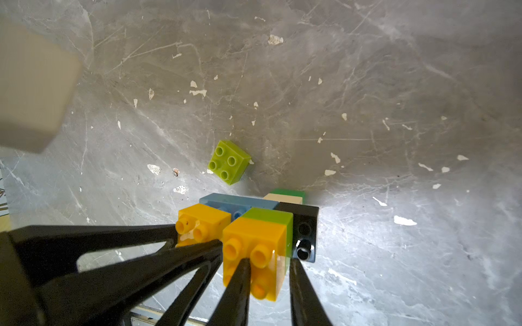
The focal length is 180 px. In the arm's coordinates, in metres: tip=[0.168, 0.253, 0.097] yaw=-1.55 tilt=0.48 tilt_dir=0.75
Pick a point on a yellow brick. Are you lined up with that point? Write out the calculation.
Yellow brick: at (254, 239)
Spot straight below the gripper: (268, 267)
Gap right in the picture ≈ -0.006 m
Gap up in the picture ≈ 0.015 m
Picture right, in the arm's axes = (cos(yaw), sin(yaw)) = (cos(-1.55), sin(-1.55)) = (0.021, -1.000)
Picture up, in the arm's axes = (-sin(yaw), cos(yaw)) = (1.000, 0.021)
Move = gap right × picture right + gap up × picture up = -0.006 × (0.021, -1.000) + 0.015 × (1.000, 0.021) = (0.015, 0.006) m
New position = tip + move = (0.168, 0.253) + (0.015, 0.006) = (0.183, 0.259) m
Length of the move = √(0.015² + 0.006²) = 0.016 m
Lined up (within 0.02 m)? 0.016 < 0.02, so yes
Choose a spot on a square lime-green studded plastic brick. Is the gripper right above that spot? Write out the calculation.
Square lime-green studded plastic brick: at (229, 162)
Spot straight below the gripper: (268, 267)
Gap right in the picture ≈ -0.065 m
Gap up in the picture ≈ 0.041 m
Picture right, in the arm's axes = (cos(yaw), sin(yaw)) = (cos(-1.55), sin(-1.55)) = (0.021, -1.000)
Picture up, in the arm's axes = (-sin(yaw), cos(yaw)) = (1.000, 0.021)
Move = gap right × picture right + gap up × picture up = -0.065 × (0.021, -1.000) + 0.041 × (1.000, 0.021) = (0.040, 0.066) m
New position = tip + move = (0.168, 0.253) + (0.040, 0.066) = (0.208, 0.319) m
Length of the move = √(0.040² + 0.066²) = 0.077 m
Lined up (within 0.02 m)? 0.077 ≥ 0.02, so no
